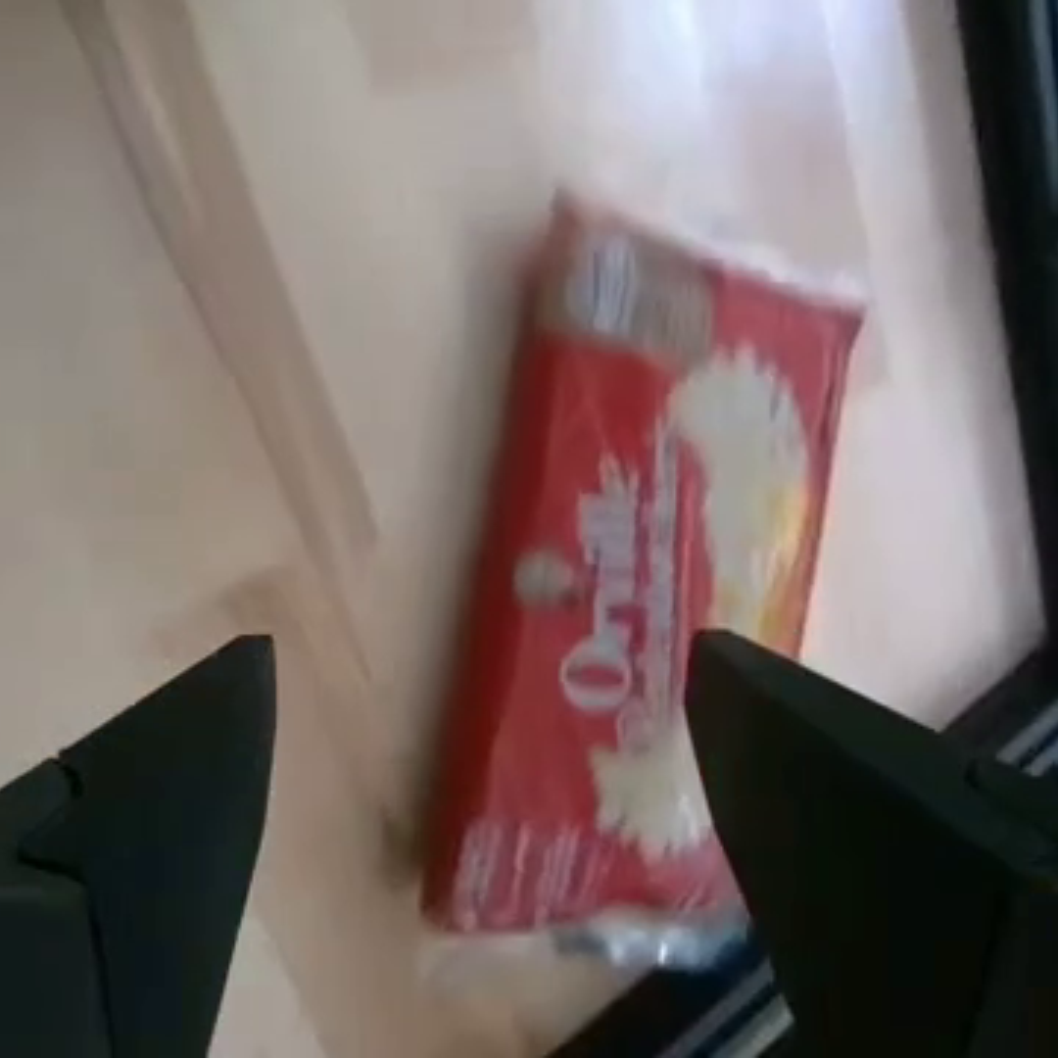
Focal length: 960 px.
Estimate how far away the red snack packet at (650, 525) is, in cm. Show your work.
True size ≈ 17.3 cm
Opposite edges: (566, 941), (709, 241)
Apparent size = √((709 - 566)² + (941 - 241)²) = 714 px
Depth = focal length · true size / apparent size = 960 · 17.3 / 714 = 23.3 cm
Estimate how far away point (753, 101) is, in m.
0.239
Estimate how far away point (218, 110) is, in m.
0.181
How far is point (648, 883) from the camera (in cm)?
23.4
